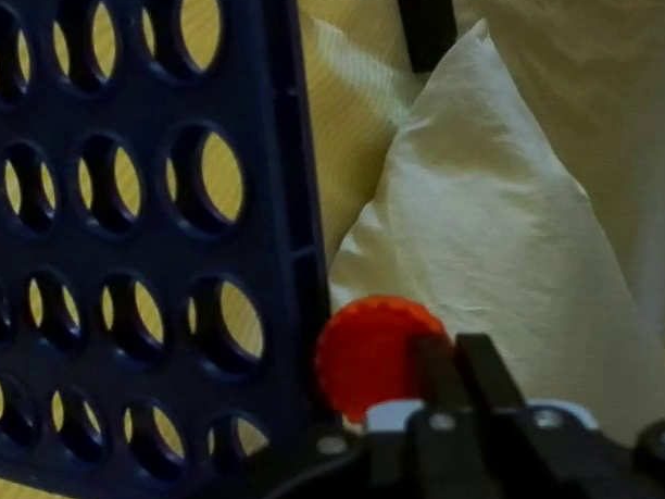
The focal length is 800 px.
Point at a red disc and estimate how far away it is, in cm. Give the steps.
Pixel: (363, 342)
Endpoints: (318, 379), (441, 323)
Size in pixels = sqrt((441 - 318)^2 + (379 - 323)^2) = 135 px
Actual size ≈ 3.0 cm
Depth = focal length * actual size / size in pixels = 800 * 3.0 / 135 = 17.8 cm
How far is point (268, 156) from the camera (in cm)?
16.9
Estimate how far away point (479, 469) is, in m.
0.11
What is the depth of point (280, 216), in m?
0.17
